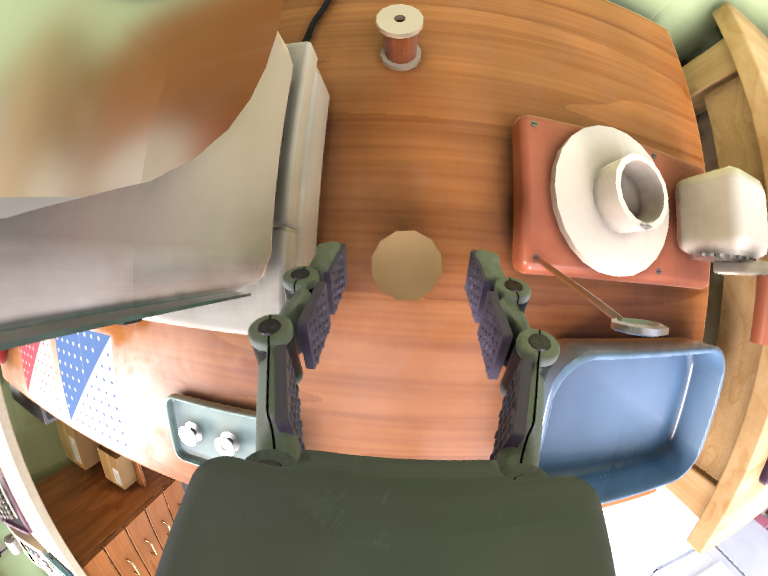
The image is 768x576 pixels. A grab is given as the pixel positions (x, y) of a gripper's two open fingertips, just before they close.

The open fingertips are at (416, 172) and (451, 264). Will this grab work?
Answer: No

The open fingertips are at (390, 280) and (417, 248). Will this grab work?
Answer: No

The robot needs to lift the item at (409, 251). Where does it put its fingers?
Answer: [[391, 218], [420, 313]]

